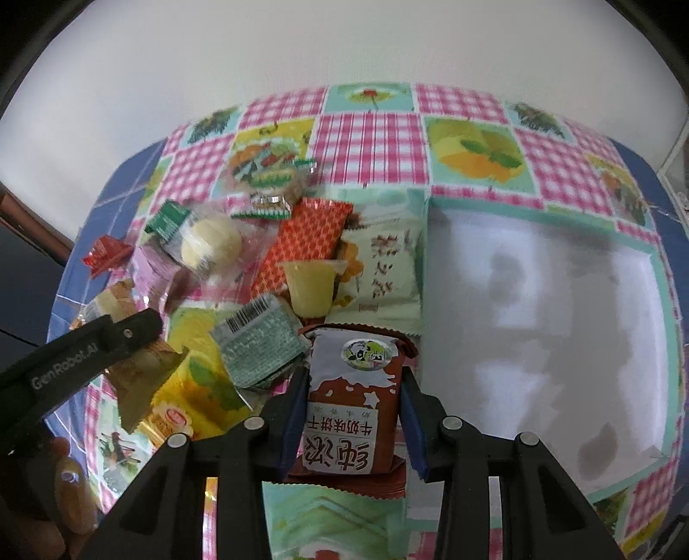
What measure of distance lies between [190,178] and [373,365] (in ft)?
1.152

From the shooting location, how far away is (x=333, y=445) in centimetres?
9.7

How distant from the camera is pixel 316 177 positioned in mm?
247

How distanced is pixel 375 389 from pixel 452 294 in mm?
115

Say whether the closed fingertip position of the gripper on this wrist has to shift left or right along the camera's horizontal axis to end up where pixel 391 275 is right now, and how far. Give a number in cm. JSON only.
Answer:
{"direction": "right", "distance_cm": 2.9}

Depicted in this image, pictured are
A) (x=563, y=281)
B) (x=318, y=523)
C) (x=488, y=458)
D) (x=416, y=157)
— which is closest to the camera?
(x=488, y=458)

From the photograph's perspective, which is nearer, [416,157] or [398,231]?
[398,231]

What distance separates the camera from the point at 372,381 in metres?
0.104

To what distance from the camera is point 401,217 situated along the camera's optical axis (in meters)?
0.220

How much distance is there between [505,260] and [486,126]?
193 mm

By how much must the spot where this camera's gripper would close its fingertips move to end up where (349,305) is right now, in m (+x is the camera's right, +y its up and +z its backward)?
(-0.001, 0.035, -0.056)

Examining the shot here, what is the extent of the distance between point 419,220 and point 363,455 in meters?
0.184

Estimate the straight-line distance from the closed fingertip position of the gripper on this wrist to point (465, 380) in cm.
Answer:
9.0

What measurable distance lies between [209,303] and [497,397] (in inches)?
9.83

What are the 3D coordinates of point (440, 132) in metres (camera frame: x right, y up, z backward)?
(0.104, 0.194, -0.243)

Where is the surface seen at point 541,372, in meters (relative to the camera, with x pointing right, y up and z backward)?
(0.144, -0.052, -0.156)

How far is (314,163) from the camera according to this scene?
0.234 meters

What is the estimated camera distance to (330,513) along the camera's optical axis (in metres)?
0.147

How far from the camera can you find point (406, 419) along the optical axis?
0.296 ft

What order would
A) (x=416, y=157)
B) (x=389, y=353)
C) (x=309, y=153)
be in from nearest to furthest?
1. (x=389, y=353)
2. (x=416, y=157)
3. (x=309, y=153)

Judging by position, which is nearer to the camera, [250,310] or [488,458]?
[488,458]

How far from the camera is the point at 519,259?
0.187 metres

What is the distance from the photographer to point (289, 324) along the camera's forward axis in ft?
0.563

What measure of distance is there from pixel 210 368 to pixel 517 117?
18.46 inches

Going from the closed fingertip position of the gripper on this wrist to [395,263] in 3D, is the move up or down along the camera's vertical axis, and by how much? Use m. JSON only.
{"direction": "up", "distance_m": 0.065}

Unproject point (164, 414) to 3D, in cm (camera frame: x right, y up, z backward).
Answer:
(-13.7, -8.2, -14.9)

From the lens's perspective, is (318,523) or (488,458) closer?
(488,458)
